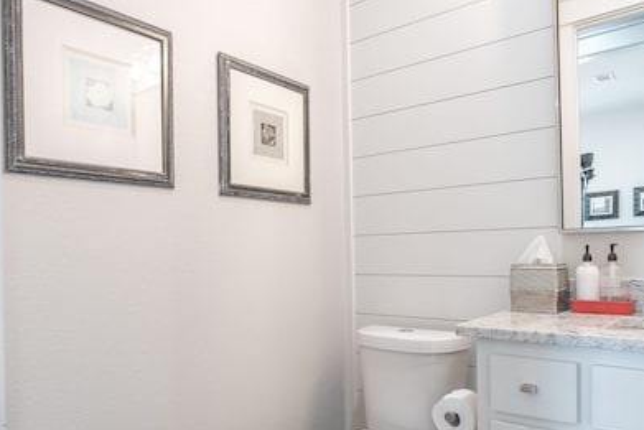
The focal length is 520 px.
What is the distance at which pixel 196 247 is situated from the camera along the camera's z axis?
1641 mm

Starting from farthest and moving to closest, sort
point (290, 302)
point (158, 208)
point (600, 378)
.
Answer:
point (290, 302)
point (158, 208)
point (600, 378)

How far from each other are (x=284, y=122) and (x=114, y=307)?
965 mm

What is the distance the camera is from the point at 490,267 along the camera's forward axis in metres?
1.89

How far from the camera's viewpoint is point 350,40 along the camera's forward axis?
2.33 metres

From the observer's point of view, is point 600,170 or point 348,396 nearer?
point 600,170

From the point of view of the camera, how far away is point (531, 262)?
1704 millimetres

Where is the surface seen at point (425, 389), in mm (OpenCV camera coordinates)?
(358, 608, 1761)

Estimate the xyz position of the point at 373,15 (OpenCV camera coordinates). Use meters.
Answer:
(0.21, -0.83, 2.27)

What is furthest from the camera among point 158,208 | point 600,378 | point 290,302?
point 290,302

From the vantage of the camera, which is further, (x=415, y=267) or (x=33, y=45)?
(x=415, y=267)

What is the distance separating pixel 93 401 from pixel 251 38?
1.32m

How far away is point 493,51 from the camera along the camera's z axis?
76.3 inches

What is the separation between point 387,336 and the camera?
1.85 meters

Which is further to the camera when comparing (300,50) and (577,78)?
(300,50)

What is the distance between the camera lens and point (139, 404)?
143 centimetres

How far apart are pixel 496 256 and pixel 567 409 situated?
0.71m

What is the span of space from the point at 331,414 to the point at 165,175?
4.10 feet

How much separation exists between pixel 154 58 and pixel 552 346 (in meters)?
1.36

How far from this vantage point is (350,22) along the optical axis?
2.33m

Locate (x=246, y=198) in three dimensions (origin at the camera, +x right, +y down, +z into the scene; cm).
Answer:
(-27, -5, 183)

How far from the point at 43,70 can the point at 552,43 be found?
1.57 m

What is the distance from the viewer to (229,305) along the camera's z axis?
1.73 metres
